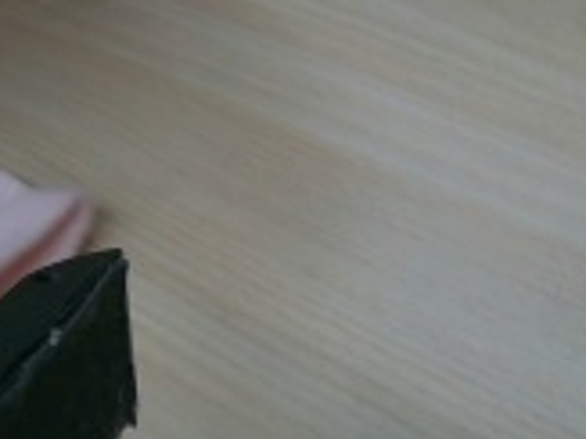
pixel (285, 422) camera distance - 13.3 cm
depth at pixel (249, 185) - 16.5 cm
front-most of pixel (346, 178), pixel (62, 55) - pixel (346, 178)
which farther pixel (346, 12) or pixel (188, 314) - pixel (346, 12)
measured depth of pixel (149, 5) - 20.8 cm
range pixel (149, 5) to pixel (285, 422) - 12.2 cm
